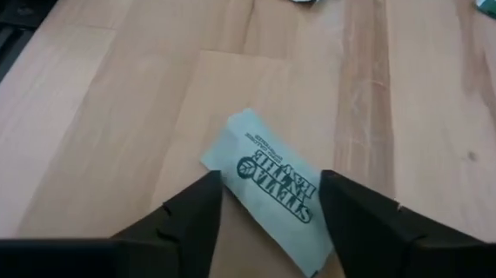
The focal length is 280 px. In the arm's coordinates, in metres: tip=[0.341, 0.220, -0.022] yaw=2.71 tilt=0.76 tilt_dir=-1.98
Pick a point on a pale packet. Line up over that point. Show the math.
Pale packet: pixel (276, 188)
Spot straight below the gripper: (269, 180)
Error right in the image ≈ 0.001 m
Error up in the image ≈ -0.006 m
Image right, in the arm's axes = (cos(yaw), sin(yaw)) = (cos(2.71), sin(2.71)) = (-0.908, 0.418)
Image up, in the arm's axes = (-sin(yaw), cos(yaw)) = (-0.418, -0.908)
Move = error right × image right + error up × image up = 0.001 × (-0.908, 0.418) + (-0.006) × (-0.418, -0.908) = (0.002, 0.006) m
New position = tip + move = (0.341, 0.220) + (0.002, 0.006) = (0.343, 0.226) m
Distance to move = √(0.002² + 0.006²) = 0.006 m
Lined up before the move (within 0.02 m)? 0.006 < 0.02, so yes
